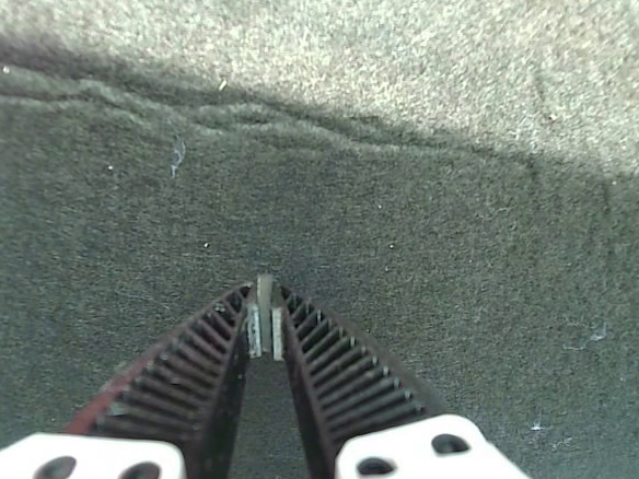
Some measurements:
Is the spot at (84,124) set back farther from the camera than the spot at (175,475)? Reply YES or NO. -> YES
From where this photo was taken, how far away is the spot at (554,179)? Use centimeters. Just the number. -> 15.6
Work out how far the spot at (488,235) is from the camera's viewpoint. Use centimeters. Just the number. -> 16.6
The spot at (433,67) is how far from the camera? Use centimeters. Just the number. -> 13.5
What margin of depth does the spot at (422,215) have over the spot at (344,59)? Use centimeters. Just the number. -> 2.7
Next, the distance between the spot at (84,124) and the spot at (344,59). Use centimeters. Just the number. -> 7.5
